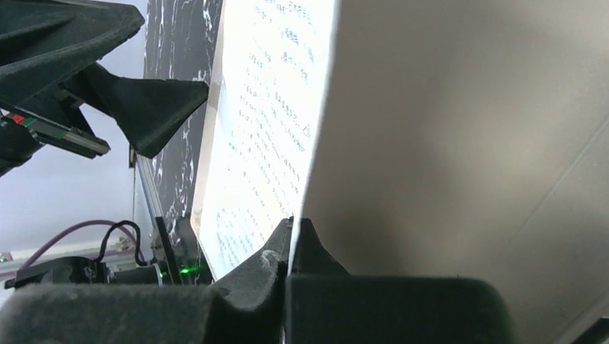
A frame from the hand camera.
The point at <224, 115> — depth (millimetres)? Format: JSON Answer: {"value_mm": 259}
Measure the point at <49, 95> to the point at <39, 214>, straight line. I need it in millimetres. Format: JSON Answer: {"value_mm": 553}
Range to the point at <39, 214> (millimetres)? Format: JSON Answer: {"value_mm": 656}
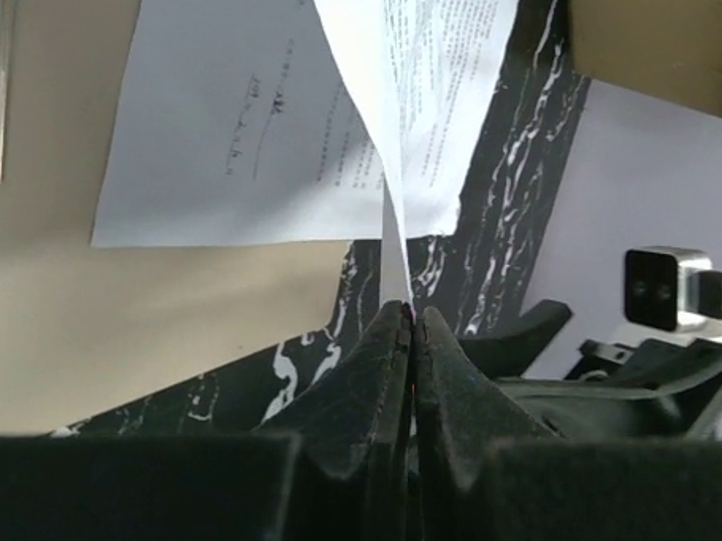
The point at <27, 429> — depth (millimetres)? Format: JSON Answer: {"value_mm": 274}
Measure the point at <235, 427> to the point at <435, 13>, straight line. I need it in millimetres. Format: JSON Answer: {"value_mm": 258}
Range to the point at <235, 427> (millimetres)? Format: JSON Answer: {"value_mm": 386}
